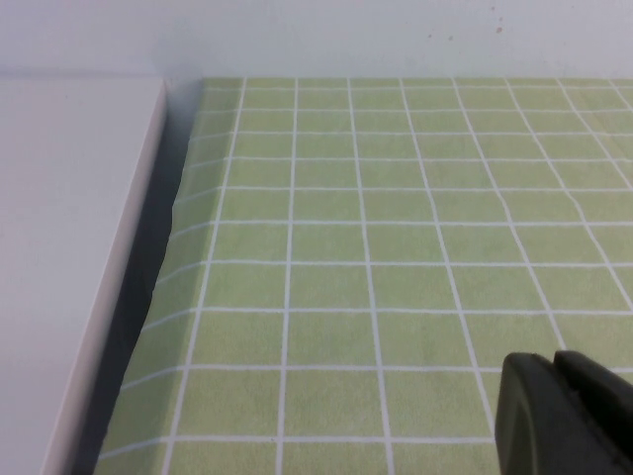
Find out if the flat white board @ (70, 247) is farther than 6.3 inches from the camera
yes
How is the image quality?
Slightly soft, with even lighting
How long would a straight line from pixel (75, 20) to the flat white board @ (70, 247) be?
~9 inches
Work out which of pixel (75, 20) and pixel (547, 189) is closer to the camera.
pixel (547, 189)
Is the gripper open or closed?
It looks closed or nearly closed
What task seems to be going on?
No clear task; nothing is being handled
